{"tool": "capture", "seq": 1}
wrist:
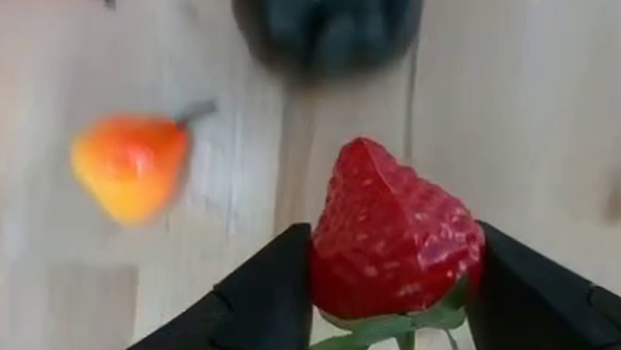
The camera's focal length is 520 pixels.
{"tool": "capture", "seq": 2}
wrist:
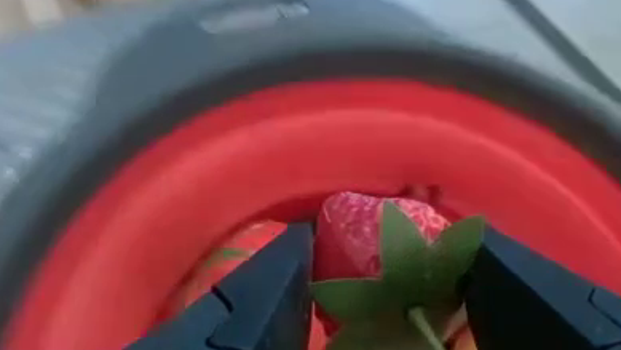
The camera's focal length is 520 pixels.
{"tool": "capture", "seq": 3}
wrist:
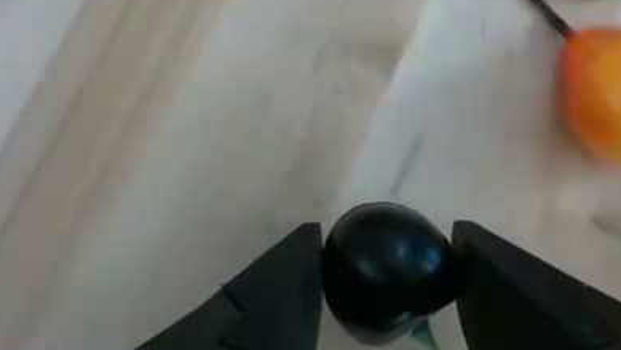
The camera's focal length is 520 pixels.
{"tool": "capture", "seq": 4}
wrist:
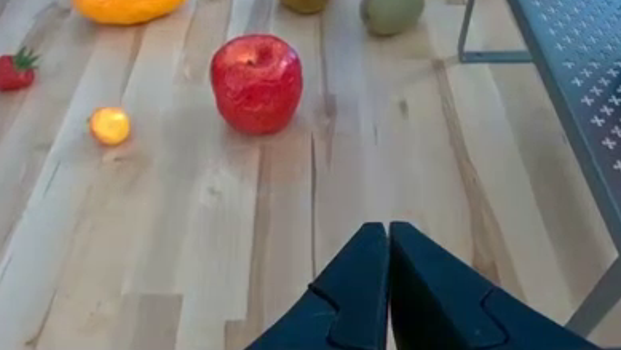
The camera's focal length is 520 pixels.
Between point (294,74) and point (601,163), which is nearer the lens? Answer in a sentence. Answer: In the comparison between point (601,163) and point (294,74), the closer to the camera is point (601,163).
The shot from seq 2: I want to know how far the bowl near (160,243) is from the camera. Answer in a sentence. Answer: The bowl near (160,243) appears at a camera distance of 6.5 in.
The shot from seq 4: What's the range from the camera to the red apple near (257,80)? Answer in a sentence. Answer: The z-distance from the camera to the red apple near (257,80) is 15.8 in.
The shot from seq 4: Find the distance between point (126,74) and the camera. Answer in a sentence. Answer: The depth at point (126,74) is 20.1 in.
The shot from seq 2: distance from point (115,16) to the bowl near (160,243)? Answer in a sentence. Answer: Going straight from point (115,16) to the bowl near (160,243) covers 6.1 in.
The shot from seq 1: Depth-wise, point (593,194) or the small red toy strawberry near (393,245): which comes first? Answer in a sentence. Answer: Of point (593,194) and the small red toy strawberry near (393,245), the one in front from the camera's view is the small red toy strawberry near (393,245).
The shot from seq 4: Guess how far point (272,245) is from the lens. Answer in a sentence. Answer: Judging by eye, point (272,245) is 15.0 in from the camera.
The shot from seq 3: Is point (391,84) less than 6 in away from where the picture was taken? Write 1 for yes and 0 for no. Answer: 1
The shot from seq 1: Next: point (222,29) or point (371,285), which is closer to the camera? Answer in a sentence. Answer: In the depth comparison of point (222,29) and point (371,285), the closer one is point (371,285).
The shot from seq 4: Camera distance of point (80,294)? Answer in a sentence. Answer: In camera coordinates, point (80,294) has a depth of 14.3 in.
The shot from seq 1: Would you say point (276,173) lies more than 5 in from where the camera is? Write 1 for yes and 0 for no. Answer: 1
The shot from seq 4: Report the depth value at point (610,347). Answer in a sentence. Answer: Seen from the camera, point (610,347) lies at a depth of 12.6 in.
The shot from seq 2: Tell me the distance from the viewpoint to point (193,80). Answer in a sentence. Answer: The distance between the lens and point (193,80) is 6.1 in.
